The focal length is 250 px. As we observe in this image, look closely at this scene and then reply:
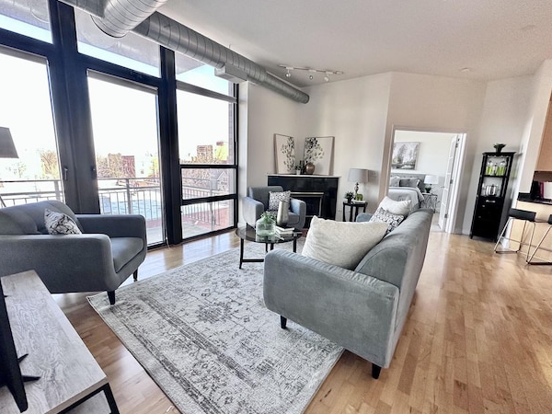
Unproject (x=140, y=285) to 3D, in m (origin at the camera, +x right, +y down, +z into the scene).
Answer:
(-1.34, 0.77, 2.46)

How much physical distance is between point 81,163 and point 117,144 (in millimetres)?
484

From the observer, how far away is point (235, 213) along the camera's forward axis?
4.73 metres

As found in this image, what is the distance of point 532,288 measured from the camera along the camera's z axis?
2.75 metres

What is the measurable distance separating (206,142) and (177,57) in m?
1.21

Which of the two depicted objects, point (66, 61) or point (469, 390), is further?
point (66, 61)

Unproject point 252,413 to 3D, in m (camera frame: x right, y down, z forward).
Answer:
(-0.12, 1.06, 1.28)

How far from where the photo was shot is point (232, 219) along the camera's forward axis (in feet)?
15.5

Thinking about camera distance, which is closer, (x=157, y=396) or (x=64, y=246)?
(x=157, y=396)

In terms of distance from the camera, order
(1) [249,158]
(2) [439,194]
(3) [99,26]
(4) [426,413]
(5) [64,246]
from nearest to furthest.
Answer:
(4) [426,413] → (5) [64,246] → (3) [99,26] → (1) [249,158] → (2) [439,194]

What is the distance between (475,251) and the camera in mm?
3896

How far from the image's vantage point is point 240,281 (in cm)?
264

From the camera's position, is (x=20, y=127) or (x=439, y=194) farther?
(x=439, y=194)

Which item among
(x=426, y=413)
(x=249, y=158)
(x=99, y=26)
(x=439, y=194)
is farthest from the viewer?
(x=439, y=194)

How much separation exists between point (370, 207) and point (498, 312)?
276cm

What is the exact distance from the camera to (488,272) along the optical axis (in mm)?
3125

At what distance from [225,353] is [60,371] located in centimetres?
91

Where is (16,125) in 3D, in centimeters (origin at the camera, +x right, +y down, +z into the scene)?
(-246, -77, 236)

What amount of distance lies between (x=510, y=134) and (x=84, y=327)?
6373 mm

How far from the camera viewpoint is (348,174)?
16.5 feet

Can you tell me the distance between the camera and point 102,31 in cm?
253

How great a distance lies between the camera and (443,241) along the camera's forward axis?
4.36 meters

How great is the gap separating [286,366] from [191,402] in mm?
568
